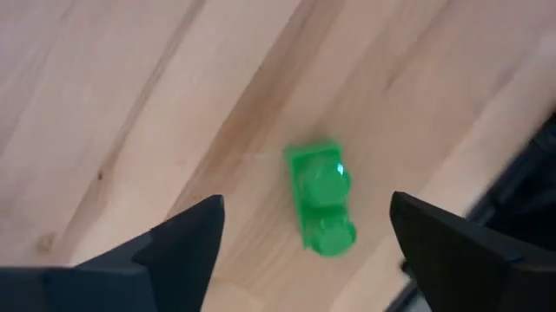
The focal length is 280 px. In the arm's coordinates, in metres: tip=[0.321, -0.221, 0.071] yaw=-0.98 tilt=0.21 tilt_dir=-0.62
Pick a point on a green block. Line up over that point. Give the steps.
Green block: at (321, 199)
Spot straight below the gripper: (272, 156)
Gap right in the picture: about 0.021 m
Gap up in the picture: about -0.017 m
Picture right, in the arm's axes = (cos(yaw), sin(yaw)) = (cos(-0.98), sin(-0.98)) = (0.557, -0.830)
Picture up, in the arm's axes = (-sin(yaw), cos(yaw)) = (0.830, 0.557)
Move = gap right * picture right + gap up * picture up = 0.021 * (0.557, -0.830) + (-0.017) * (0.830, 0.557) = (-0.002, -0.027) m
Goal = tip + move = (0.321, -0.221) + (-0.002, -0.027) = (0.319, -0.248) m
Length of the move = sqrt((-0.002)^2 + (-0.027)^2) = 0.027 m
Lined up already (within 0.02 m)? 0.027 >= 0.02, so no
